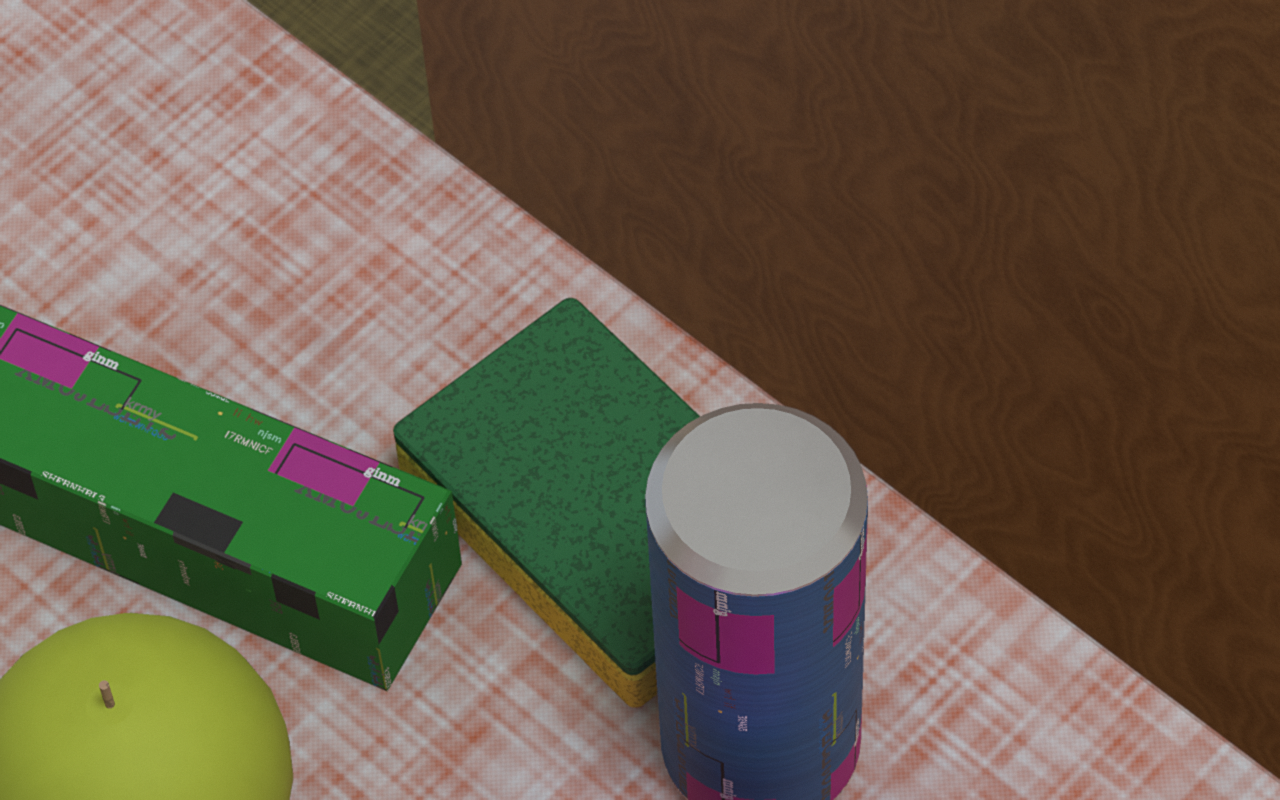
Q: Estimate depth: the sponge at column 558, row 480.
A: The sponge at column 558, row 480 sits about 1087 millimetres away.
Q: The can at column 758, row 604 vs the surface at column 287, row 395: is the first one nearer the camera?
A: Yes
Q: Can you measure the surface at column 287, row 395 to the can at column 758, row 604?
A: Close to 229 millimetres.
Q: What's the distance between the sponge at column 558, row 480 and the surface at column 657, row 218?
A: I get 378 millimetres.
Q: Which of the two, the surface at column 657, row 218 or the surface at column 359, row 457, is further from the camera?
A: Looks like the surface at column 657, row 218.
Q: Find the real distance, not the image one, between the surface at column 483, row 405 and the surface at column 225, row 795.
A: Close to 152 millimetres.
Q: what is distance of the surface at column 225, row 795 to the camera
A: Around 1000 millimetres.
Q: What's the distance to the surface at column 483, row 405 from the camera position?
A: Looks like 1100 millimetres.
